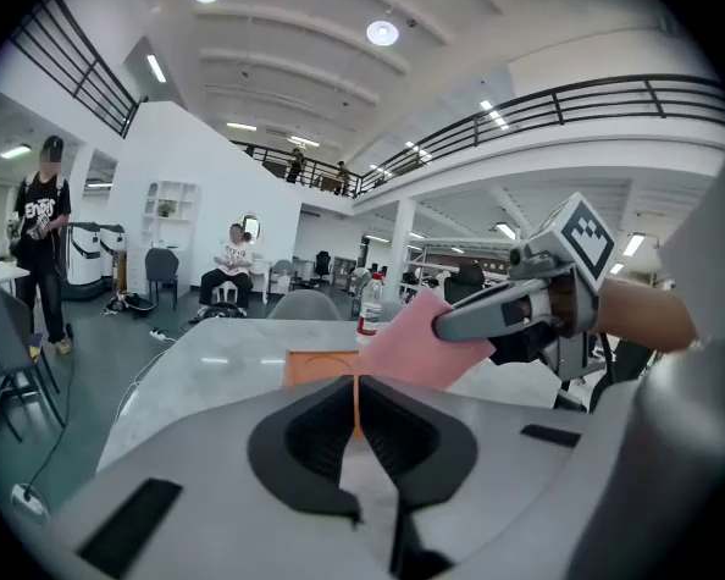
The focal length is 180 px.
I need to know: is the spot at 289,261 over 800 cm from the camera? No
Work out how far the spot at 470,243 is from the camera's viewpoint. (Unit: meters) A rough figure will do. 2.44
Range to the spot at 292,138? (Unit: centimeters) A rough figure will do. 553
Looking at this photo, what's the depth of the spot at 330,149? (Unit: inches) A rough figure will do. 255
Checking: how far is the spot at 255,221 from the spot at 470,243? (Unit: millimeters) 3583
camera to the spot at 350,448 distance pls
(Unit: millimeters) 216
